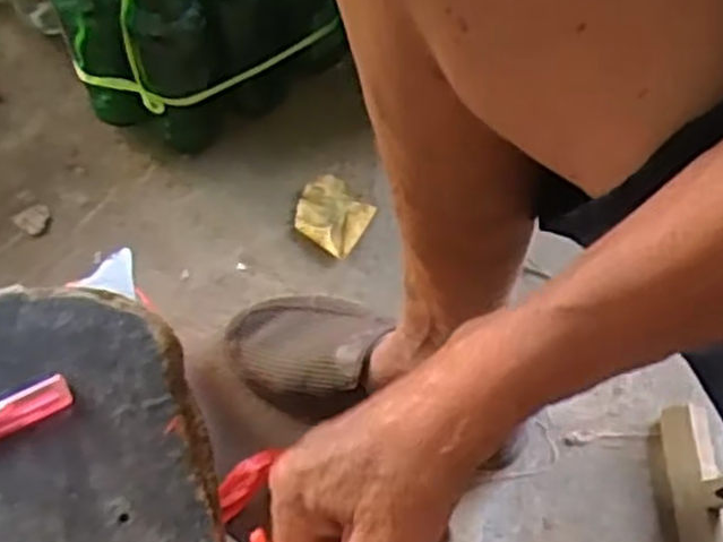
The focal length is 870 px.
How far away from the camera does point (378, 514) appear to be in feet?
1.149

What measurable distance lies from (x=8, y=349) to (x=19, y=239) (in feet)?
1.183

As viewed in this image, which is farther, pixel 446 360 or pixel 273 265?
pixel 273 265

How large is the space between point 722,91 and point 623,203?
6.3 cm

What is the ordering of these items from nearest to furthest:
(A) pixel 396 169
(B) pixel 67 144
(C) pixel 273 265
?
(A) pixel 396 169 < (C) pixel 273 265 < (B) pixel 67 144

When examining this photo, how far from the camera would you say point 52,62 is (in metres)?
0.991

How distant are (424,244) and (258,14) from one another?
16.98 inches

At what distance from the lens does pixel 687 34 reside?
339 millimetres

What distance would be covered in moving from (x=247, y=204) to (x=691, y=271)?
0.617 meters

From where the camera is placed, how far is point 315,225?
859 mm

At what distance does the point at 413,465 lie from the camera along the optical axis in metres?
0.341

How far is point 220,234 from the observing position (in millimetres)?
868

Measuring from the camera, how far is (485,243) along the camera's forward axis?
521mm

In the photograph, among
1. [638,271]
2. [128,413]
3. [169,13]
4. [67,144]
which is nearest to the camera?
[638,271]

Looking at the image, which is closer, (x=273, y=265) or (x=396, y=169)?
(x=396, y=169)

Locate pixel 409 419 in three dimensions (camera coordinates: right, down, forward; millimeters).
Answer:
(19, 59, 346)

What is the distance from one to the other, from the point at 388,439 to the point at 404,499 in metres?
0.024

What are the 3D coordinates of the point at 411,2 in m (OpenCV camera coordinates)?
(0.022, -0.116, 0.377)

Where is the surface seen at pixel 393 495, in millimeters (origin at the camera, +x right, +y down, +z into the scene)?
(13, 89, 346)

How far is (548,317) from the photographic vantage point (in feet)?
1.071

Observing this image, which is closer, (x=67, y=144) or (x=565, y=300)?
(x=565, y=300)

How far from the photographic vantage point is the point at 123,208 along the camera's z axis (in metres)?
0.893
